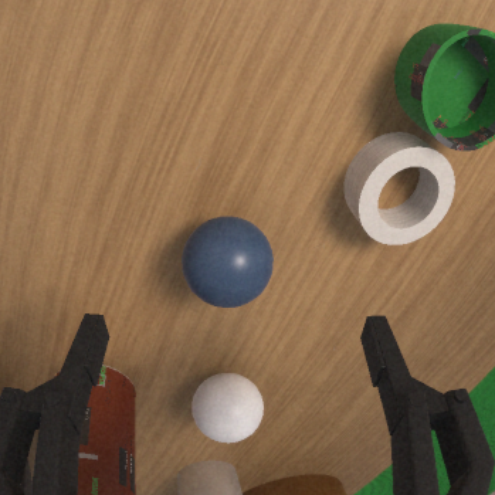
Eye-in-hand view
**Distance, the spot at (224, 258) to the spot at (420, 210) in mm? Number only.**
100

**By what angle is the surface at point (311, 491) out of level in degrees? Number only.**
84

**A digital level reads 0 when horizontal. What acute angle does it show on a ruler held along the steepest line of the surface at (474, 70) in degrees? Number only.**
0

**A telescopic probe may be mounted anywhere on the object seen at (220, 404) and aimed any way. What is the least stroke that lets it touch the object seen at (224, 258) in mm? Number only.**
66

